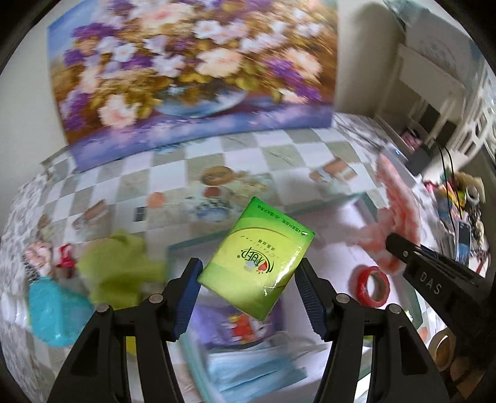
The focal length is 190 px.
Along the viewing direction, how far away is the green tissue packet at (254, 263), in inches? 4.1
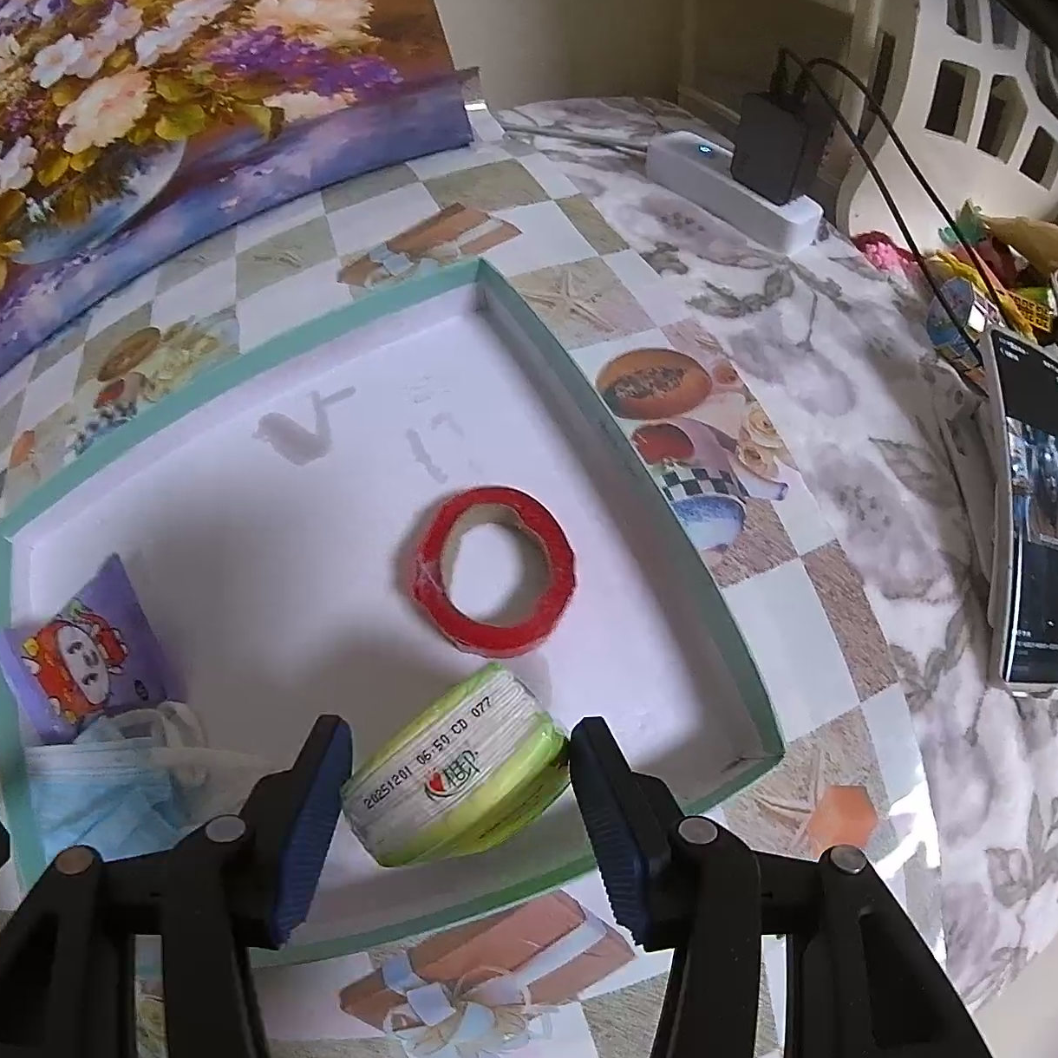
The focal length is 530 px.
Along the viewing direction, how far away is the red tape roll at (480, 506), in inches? 7.1
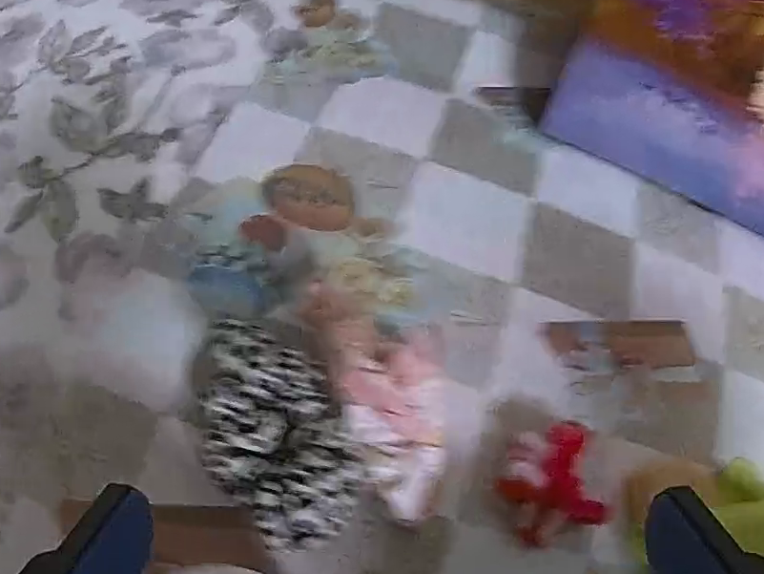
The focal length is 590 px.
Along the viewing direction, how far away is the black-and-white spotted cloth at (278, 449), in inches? 8.3
